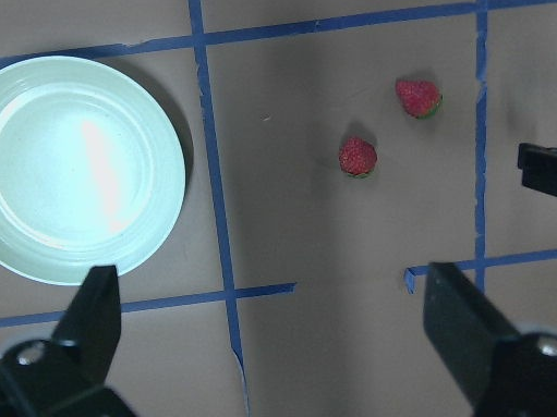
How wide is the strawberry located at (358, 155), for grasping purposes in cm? 3.1 centimeters
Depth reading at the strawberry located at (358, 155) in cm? 42.5 centimeters
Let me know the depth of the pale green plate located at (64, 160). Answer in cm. 43.9 centimeters
